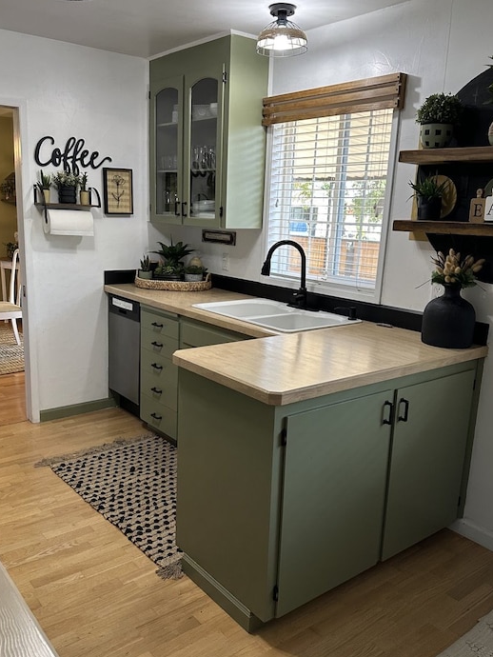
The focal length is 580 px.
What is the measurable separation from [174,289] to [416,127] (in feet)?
5.87

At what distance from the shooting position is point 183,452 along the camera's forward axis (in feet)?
7.39

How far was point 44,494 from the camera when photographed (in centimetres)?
292

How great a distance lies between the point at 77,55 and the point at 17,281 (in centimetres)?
433

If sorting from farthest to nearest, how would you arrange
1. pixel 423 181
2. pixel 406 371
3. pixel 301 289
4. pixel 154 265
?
pixel 154 265
pixel 301 289
pixel 423 181
pixel 406 371

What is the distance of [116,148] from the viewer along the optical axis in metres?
3.92

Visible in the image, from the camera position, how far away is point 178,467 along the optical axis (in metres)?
2.29

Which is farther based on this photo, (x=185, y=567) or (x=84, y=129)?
(x=84, y=129)

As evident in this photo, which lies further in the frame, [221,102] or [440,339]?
[221,102]

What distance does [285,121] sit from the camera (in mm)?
3333

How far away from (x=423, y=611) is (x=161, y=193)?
294 centimetres

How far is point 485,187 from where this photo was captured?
2.51 meters

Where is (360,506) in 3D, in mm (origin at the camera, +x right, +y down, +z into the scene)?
(424, 663, 2175)

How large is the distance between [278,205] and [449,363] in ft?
5.13

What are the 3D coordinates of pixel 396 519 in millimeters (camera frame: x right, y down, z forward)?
(607, 774, 2364)

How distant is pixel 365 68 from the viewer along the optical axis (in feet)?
9.64

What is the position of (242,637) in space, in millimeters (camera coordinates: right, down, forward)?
(-15, 1078, 2015)

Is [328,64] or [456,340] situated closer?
[456,340]

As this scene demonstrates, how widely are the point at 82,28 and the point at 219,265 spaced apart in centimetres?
162

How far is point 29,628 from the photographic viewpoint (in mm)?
789

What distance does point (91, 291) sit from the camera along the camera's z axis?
3974 millimetres

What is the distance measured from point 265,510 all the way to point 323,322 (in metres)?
1.35

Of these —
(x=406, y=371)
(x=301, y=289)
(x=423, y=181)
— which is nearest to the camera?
(x=406, y=371)
